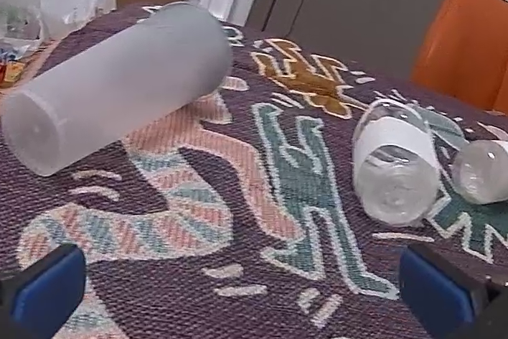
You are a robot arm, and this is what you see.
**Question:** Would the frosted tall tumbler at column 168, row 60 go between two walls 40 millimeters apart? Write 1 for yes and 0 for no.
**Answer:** 0

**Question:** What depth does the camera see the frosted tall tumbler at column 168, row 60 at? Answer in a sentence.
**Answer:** In this image, the depth of the frosted tall tumbler at column 168, row 60 is roughly 390 millimeters.

